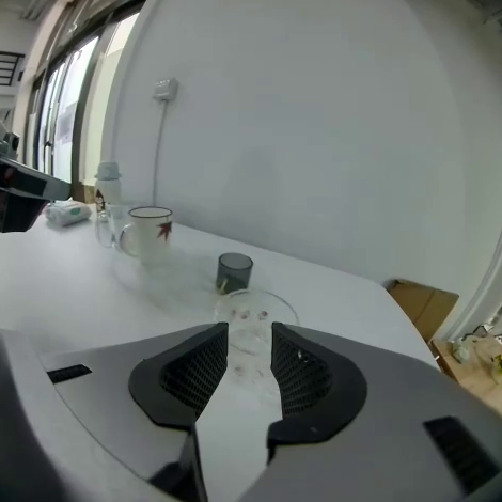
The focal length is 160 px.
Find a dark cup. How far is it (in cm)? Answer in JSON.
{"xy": [234, 269], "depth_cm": 22.5}
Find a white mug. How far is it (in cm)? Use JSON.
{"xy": [144, 237], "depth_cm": 24.3}
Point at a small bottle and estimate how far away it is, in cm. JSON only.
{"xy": [108, 189], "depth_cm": 37.7}
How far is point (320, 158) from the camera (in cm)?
44.5
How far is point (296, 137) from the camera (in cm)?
43.8
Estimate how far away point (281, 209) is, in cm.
52.8
